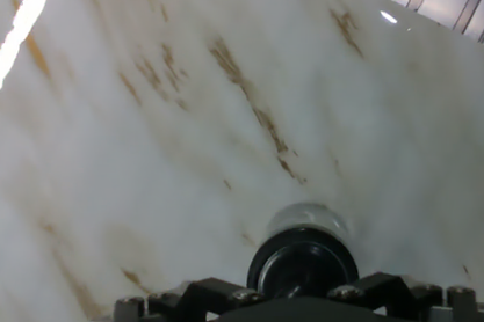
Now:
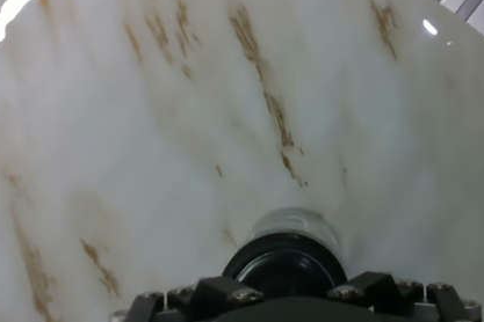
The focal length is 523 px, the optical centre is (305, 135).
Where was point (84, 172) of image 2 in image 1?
[110, 209]
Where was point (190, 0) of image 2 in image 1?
[172, 40]
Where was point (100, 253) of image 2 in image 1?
[140, 276]
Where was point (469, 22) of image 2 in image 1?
[420, 12]
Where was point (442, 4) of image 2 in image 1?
[393, 0]
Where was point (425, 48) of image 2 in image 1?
[385, 42]
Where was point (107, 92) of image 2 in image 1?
[115, 135]
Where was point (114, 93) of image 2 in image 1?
[122, 135]
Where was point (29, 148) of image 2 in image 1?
[58, 198]
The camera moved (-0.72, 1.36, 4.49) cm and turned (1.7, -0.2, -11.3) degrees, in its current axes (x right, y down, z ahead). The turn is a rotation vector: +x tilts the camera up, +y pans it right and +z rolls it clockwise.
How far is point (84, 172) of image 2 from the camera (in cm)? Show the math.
In image 1: (110, 209)
Lens distortion: small
Without the rotation = (110, 209) rotated by (-1.7, 0.2, 11.3) degrees = (99, 185)
Disparity in x = 99 - 84 = 15 px
Pixels from centre = 99 - 305 = -206 px
Depth = (focal length * move right - pixels from centre * move ahead) / disparity = (523 * (-0.72) - (-206) * 4.49) / 15 = (-376.56 - (-924.94)) / 15 = 548.38 / 15 = 36.6 cm
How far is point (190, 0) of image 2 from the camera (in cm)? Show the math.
In image 1: (172, 40)
Lens distortion: small
Without the rotation = (172, 40) rotated by (-1.7, 0.2, 11.3) degrees = (194, 32)
Disparity in y = 32 - 0 = 32 px
Pixels from centre = 32 - 135 = -103 px
Depth = (focal length * move down - pixels from centre * move ahead) / disparity = (523 * 1.36 - (-103) * 4.49) / 32 = (711.28 - (-462.47)) / 32 = 1173.75 / 32 = 36.7 cm
